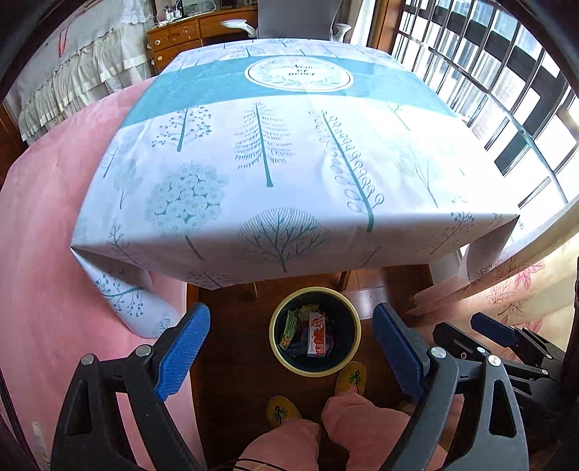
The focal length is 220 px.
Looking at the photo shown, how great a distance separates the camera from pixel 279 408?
614mm

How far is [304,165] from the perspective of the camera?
0.707 feet

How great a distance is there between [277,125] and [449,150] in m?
0.263

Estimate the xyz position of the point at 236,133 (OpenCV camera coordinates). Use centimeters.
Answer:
(-6.1, -13.0, 23.5)

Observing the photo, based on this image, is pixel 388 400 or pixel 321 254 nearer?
pixel 321 254

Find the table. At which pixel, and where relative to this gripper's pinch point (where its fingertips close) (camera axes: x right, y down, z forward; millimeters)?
(275, 152), offset (-13, -131, 91)

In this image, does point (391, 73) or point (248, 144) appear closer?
point (248, 144)

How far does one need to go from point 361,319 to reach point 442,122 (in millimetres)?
717

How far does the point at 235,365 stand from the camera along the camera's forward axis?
704mm

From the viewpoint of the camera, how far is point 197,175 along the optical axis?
0.208m

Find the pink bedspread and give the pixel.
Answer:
(47, 225)

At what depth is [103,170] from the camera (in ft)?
0.703

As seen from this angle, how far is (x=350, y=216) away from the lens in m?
0.194

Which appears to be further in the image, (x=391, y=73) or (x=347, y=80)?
(x=391, y=73)

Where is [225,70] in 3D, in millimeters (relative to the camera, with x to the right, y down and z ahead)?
(-124, -340, 326)

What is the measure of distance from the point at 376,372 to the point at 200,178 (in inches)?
33.79

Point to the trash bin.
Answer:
(353,339)

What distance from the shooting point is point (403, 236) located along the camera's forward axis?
0.219m

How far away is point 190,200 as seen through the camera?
194 millimetres

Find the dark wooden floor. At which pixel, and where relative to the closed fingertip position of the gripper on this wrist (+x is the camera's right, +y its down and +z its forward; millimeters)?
[235, 362], offset (-189, 391, 576)

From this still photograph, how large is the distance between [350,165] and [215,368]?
2.576 ft
